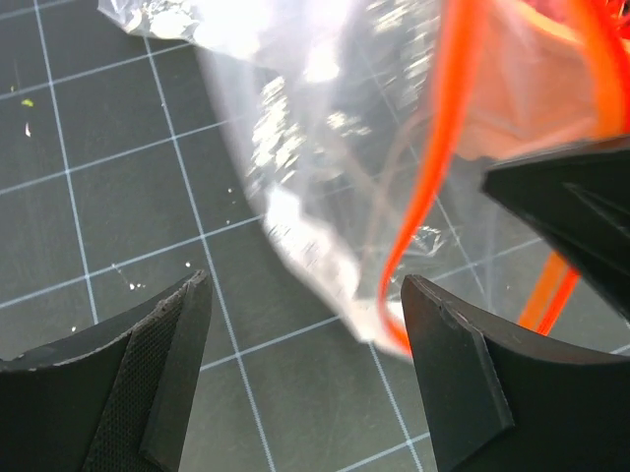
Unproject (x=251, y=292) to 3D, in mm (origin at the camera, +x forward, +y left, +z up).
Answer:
(331, 55, -46)

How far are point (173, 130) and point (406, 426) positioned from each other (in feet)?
1.11

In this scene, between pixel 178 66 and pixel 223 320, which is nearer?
pixel 223 320

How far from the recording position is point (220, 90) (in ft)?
1.29

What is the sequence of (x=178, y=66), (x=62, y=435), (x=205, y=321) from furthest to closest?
(x=178, y=66)
(x=205, y=321)
(x=62, y=435)

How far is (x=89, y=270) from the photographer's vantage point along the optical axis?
33.5 cm

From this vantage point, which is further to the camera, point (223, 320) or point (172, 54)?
point (172, 54)

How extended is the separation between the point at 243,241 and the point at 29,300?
7.40 inches

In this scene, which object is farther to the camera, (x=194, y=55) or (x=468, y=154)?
(x=194, y=55)

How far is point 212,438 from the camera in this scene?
29.5cm

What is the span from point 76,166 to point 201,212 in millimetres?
133

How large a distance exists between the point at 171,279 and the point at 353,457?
0.21 meters

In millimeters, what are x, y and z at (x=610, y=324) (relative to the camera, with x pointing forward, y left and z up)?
(326, -251, -73)

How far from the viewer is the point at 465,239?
348mm

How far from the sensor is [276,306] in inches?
12.89

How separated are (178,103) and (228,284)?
196mm

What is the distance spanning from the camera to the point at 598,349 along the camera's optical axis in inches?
12.56

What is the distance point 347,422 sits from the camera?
0.30 metres

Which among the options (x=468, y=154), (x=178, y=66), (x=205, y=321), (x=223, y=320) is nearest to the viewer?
(x=205, y=321)

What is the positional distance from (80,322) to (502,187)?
332 millimetres

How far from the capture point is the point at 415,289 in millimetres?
121

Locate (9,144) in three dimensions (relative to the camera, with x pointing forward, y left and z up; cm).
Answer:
(37.2, 29.9, 9.2)

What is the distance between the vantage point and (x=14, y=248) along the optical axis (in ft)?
1.12
